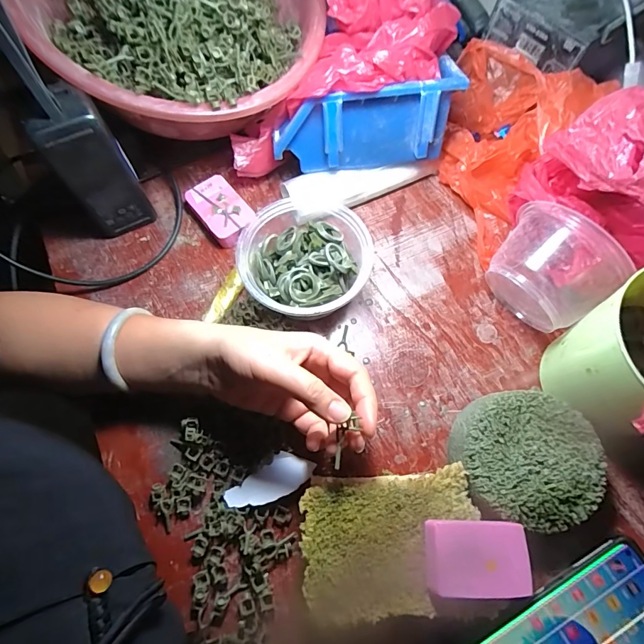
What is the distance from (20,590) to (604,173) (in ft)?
1.264

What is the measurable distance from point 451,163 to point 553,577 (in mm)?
384

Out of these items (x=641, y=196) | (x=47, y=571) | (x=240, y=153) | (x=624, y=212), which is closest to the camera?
(x=47, y=571)

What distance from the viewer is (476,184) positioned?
1.342 ft

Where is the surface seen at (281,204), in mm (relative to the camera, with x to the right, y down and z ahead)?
(-36, -104, 356)

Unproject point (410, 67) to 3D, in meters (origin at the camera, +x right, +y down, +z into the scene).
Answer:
(0.075, -0.217, 0.345)

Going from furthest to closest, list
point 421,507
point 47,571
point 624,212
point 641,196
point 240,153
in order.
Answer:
point 240,153
point 624,212
point 421,507
point 641,196
point 47,571

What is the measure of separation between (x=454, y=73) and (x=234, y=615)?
481mm

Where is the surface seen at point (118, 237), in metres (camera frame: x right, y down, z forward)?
(-0.209, -0.087, 0.413)

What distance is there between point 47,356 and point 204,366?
0.417 feet

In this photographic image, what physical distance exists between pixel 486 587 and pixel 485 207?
13.15 inches

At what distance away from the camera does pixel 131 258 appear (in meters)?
0.407

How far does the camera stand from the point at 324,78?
0.333 m

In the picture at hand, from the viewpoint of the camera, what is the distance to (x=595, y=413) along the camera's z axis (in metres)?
0.339

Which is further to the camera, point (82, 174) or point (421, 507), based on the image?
point (82, 174)

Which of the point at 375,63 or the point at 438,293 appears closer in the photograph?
the point at 375,63

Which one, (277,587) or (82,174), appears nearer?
(277,587)

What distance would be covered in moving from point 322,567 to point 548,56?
534 mm

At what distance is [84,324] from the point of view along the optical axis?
31.5 centimetres

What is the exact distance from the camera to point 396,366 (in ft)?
1.199

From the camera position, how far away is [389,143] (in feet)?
1.295

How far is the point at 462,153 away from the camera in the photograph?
397mm

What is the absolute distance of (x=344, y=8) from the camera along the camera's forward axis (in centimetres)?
35.3
